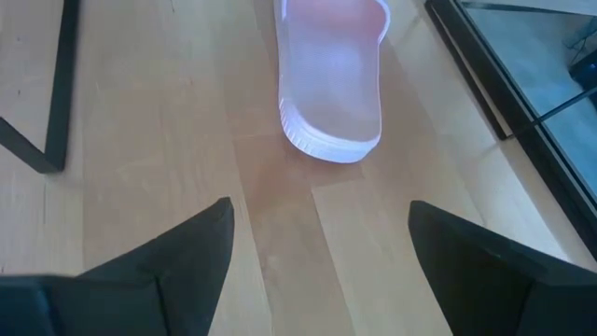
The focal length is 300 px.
farther from camera: the spot at (40, 77) than the spot at (455, 114)? True or false?
Answer: false
Where along the depth axis is the spot at (166, 216), counting from the camera? Report lengths in millimetres.
Answer: about 186 mm
Between the spot at (62, 184) and the spot at (201, 105), what's closest to the camera?
Answer: the spot at (62, 184)
What depth does the camera see the spot at (285, 130) at? Report lengths in millimetres.
Answer: about 221 mm
Find the distance between the spot at (478, 164) and the camera. Report lengths in millimetres.
Answer: about 285 mm
In three-dimensional space, how far apart are the spot at (62, 184) and the spot at (201, 105)? Report lengths in millimetres.
Answer: about 102 mm
what's the real distance the spot at (455, 114) to the spot at (285, 130)
Report lengths in millimetres.
Answer: about 193 mm
The spot at (166, 216) is how far from the spot at (478, 164)? Report lengths in millimetres.
Answer: about 272 mm
